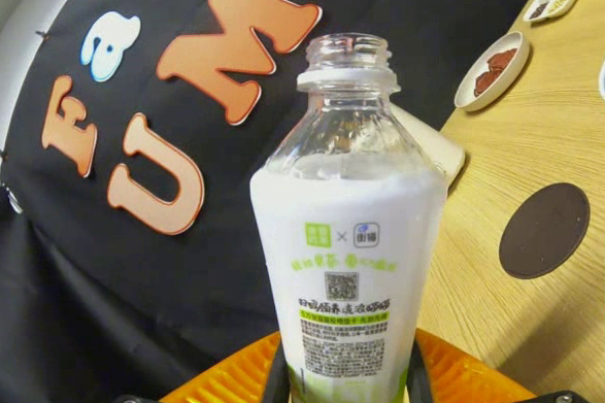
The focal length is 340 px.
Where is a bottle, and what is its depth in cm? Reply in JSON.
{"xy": [349, 262], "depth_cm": 8.5}
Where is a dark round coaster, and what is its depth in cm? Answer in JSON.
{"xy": [544, 231], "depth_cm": 25.3}
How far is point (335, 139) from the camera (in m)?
0.09
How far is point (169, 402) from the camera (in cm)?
7.5
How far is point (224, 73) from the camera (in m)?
0.68
